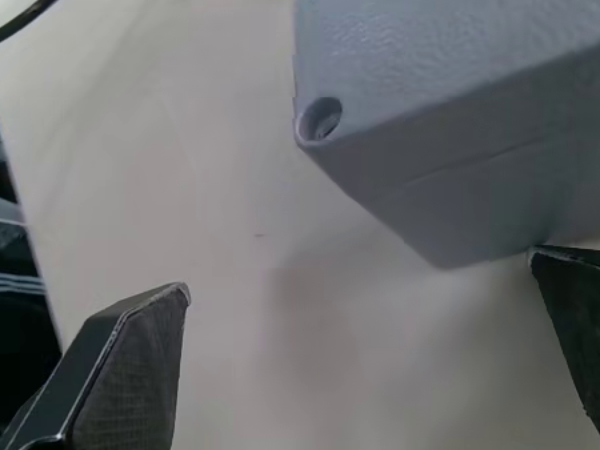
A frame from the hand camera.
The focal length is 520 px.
The depth of the spot at <544, 216> exceeds that of the spot at <67, 418> by 0.04 metres.
The real-world distance between the spot at <580, 95> and the spot at <399, 205> is approximately 0.04 metres.
Seen from the camera, the spot at <378, 131> lies at a depth of 0.08 metres.
Of the spot at <486, 16> and the spot at <399, 205>, the camera is farther from the spot at <399, 205>.
The camera is separated from the spot at <580, 95> by 0.07 metres.
A straight line from the spot at <486, 16> to the spot at <67, 418> would be 0.08 metres long.
The camera's distance to the spot at <376, 32> comes out to 0.08 metres.
